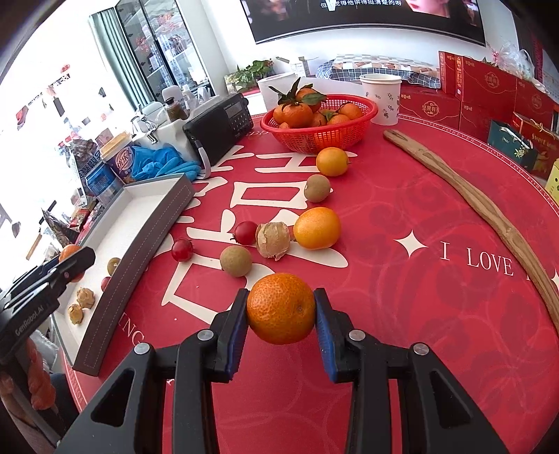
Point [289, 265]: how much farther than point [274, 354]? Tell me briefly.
About 1.7 inches further away.
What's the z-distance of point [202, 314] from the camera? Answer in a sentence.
It's roughly 6.5 inches from the lens.
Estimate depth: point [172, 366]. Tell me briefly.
Close to 2.5 inches.
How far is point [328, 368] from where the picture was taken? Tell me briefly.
About 2.8 inches.
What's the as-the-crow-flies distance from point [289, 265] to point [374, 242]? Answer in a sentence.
They're about 2.8 inches apart.
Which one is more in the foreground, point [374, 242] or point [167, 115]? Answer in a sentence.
Point [374, 242] is nearer.
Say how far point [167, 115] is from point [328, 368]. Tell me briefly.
15.5 inches or so.
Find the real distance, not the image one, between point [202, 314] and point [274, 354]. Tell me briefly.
Close to 2.8 inches.
